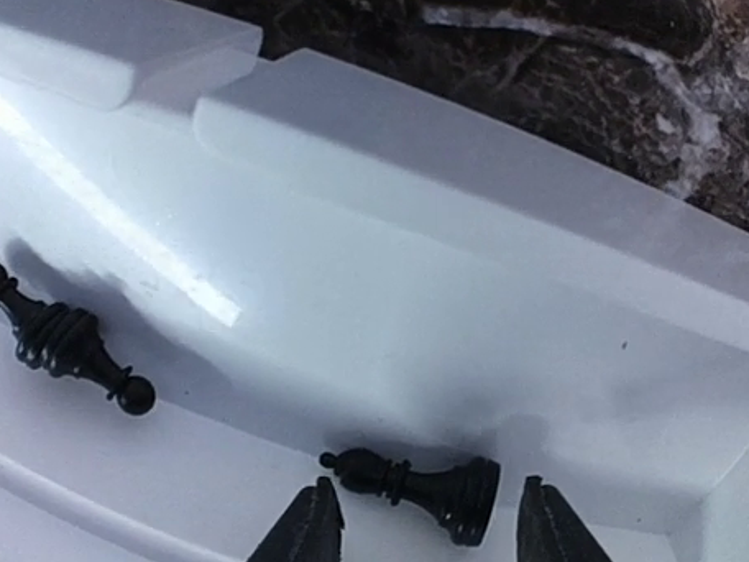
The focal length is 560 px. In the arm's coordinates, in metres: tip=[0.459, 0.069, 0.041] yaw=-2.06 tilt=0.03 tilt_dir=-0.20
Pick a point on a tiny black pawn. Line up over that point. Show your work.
Tiny black pawn: at (56, 336)
Spot straight below the gripper: (429, 470)
Error right in the picture ≈ -0.073 m
Error up in the picture ≈ 0.029 m
Picture right, in the arm's axes = (cos(yaw), sin(yaw)) = (cos(-2.06), sin(-2.06)) = (-0.470, -0.883)
Picture up, in the arm's axes = (-sin(yaw), cos(yaw)) = (0.883, -0.470)
Move = error right × picture right + error up × picture up = -0.073 × (-0.470, -0.883) + 0.029 × (0.883, -0.470) = (0.060, 0.051) m
Target = tip + move = (0.459, 0.069) + (0.060, 0.051) = (0.519, 0.120) m
Length of the move = √(0.060² + 0.051²) = 0.079 m
Lined up to begin with (within 0.02 m)? 0.079 ≥ 0.02, so no
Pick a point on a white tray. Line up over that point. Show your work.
White tray: at (334, 258)
Spot straight below the gripper: (429, 470)
Error right in the picture ≈ -0.016 m
Error up in the picture ≈ 0.043 m
Picture right, in the arm's axes = (cos(yaw), sin(yaw)) = (cos(-2.06), sin(-2.06)) = (-0.470, -0.883)
Picture up, in the arm's axes = (-sin(yaw), cos(yaw)) = (0.883, -0.470)
Move = error right × picture right + error up × picture up = -0.016 × (-0.470, -0.883) + 0.043 × (0.883, -0.470) = (0.045, -0.006) m
Target = tip + move = (0.459, 0.069) + (0.045, -0.006) = (0.504, 0.063) m
Length of the move = √(0.045² + (-0.006)²) = 0.045 m
Lined up to begin with (within 0.02 m)? 0.045 ≥ 0.02, so no
